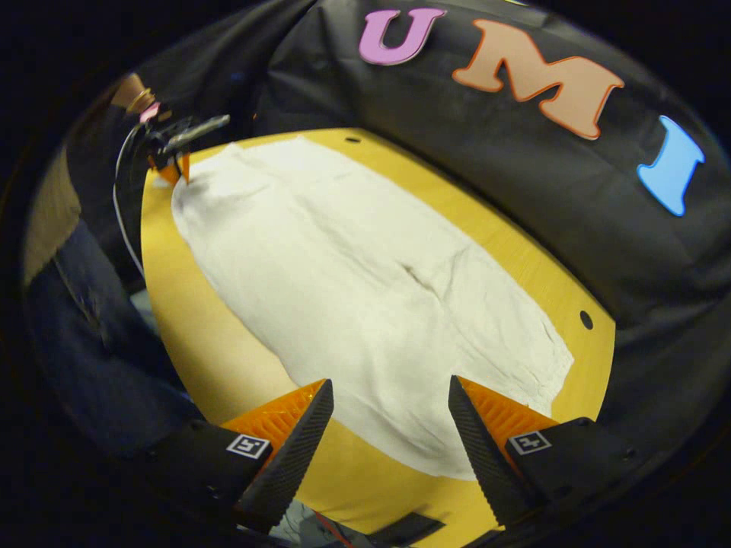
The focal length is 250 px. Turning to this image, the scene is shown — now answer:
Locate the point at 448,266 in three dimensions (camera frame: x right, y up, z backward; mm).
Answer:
(127, 13, -363)

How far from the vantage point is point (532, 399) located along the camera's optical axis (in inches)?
9.06

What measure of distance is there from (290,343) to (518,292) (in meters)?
0.372

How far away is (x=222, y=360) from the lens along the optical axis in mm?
207

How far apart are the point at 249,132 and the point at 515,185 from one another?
0.876 meters

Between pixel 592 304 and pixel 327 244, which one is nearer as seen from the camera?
pixel 327 244

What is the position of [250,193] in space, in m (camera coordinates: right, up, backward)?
(-0.202, 0.157, -0.369)

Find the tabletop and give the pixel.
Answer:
[206,320]

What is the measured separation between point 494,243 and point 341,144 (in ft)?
1.680

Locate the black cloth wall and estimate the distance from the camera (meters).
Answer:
(549,198), 0.421 meters

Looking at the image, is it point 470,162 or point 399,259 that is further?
point 470,162

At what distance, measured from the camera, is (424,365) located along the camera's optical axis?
25.2 cm

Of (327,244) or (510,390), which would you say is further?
(327,244)

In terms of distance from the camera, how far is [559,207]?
41.4 cm

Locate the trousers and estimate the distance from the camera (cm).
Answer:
(367,289), 30.5 cm

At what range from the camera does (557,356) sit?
28.5 cm

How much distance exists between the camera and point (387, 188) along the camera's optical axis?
0.458m

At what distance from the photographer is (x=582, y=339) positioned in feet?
1.053

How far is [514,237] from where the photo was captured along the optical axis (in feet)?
1.686

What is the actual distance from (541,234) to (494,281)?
286mm
